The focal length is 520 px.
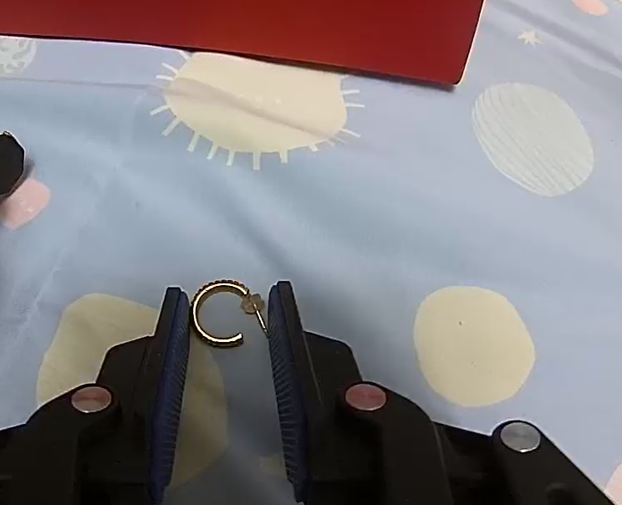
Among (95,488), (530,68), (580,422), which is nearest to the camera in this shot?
(95,488)

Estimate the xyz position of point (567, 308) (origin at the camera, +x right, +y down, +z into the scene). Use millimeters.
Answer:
(73, 18, 134)

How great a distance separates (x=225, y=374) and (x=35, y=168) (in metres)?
0.09

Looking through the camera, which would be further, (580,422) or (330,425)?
(580,422)

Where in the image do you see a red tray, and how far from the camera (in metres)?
[191, 1], 0.148 metres

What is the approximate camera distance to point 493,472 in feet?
0.24

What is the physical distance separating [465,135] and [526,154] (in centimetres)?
2.2

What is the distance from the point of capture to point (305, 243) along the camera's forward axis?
0.14 metres

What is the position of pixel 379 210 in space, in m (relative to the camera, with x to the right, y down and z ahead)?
(0.019, -0.012, 0.145)

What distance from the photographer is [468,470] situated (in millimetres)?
77

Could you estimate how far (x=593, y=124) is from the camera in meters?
0.16

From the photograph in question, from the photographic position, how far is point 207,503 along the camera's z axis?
10.7cm

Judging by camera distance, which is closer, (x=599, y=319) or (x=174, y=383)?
(x=174, y=383)

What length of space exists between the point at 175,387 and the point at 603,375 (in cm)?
11.2

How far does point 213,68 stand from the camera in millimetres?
166

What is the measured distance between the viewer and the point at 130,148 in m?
0.15

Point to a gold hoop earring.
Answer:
[218, 314]

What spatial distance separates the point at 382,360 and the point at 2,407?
9.7 centimetres

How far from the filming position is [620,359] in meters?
0.13
